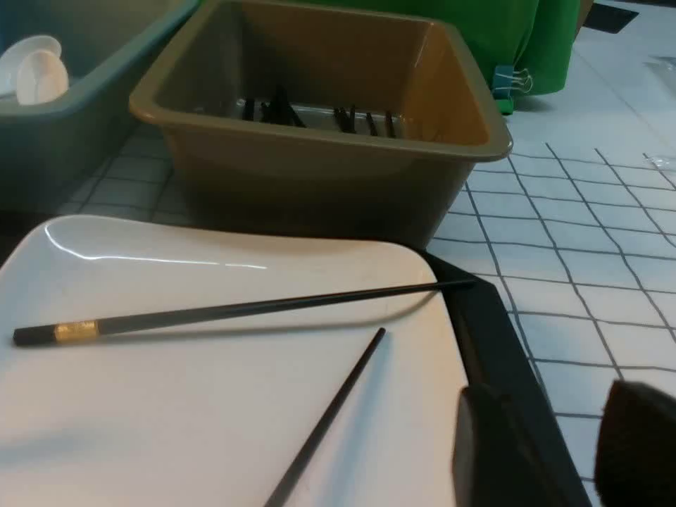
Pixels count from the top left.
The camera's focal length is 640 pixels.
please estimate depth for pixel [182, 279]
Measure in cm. approx. 36.1 centimeters
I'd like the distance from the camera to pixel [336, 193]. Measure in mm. approx. 402 millimeters
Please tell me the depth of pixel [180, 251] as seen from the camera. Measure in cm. approx. 37.6 centimeters
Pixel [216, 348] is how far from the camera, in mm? approx. 322 millimeters
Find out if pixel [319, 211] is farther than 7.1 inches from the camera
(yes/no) yes
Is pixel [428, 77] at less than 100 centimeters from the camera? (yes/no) yes
